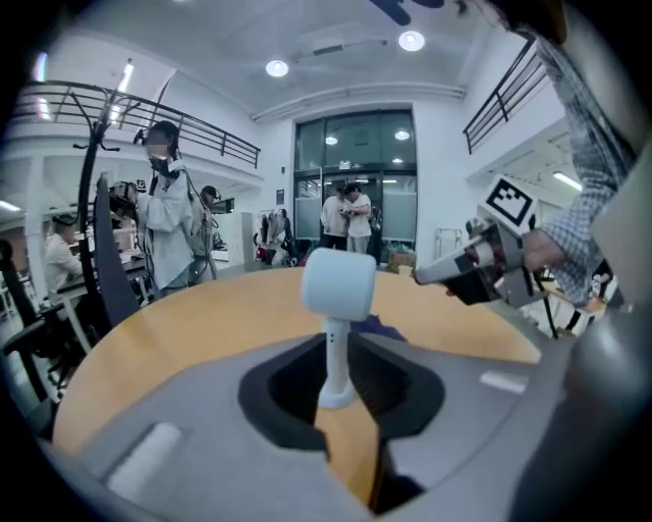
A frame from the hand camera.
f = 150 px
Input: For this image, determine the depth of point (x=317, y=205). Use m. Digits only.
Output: 4.02
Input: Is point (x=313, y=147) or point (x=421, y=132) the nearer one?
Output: point (x=421, y=132)
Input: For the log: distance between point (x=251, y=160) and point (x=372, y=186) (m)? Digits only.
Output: 3.48
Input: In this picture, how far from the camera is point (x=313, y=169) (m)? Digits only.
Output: 3.80
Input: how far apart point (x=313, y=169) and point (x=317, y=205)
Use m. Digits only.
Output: 1.00
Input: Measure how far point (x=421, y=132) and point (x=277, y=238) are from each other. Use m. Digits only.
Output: 4.36
